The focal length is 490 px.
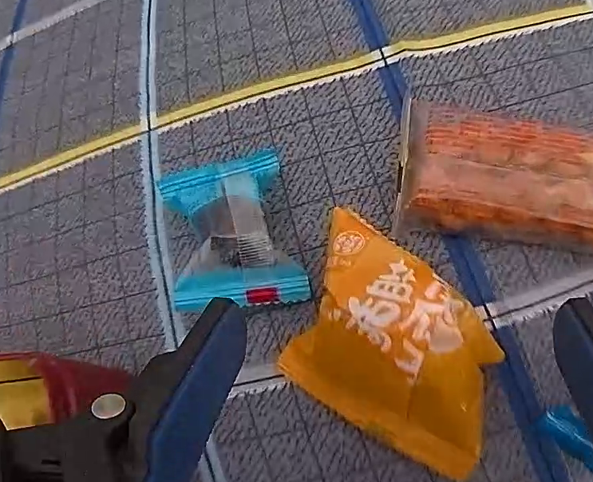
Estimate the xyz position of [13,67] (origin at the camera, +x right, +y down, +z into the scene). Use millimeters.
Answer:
(-174, -93, 245)

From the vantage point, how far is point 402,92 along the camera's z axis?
0.583 feet

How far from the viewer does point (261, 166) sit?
16.6 cm

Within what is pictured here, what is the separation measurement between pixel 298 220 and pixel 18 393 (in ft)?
0.359

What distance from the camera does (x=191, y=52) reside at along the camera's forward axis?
0.211 m

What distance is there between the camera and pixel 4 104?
0.235 metres

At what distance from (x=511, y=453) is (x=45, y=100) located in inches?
10.10

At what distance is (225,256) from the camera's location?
150mm

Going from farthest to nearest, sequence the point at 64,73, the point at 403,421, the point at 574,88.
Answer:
the point at 64,73, the point at 574,88, the point at 403,421

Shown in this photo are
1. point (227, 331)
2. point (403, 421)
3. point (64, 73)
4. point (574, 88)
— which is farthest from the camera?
point (64, 73)

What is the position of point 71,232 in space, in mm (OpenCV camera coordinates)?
(-97, -1, 195)

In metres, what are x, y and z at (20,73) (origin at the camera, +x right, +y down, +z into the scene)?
(-0.164, -0.087, 0.241)

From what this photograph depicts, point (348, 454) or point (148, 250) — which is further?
point (148, 250)

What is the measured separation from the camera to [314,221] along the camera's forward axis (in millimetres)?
170

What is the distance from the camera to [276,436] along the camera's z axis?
151 mm

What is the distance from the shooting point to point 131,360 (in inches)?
6.71

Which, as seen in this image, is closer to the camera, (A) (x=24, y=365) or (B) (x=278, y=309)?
(A) (x=24, y=365)

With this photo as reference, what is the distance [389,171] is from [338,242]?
0.045 meters

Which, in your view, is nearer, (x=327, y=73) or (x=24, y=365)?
(x=24, y=365)

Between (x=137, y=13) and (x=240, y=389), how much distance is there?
0.191 meters

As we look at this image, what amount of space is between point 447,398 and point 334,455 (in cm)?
4.7

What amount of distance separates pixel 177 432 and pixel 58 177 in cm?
16.3

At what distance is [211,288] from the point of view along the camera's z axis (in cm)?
15.2
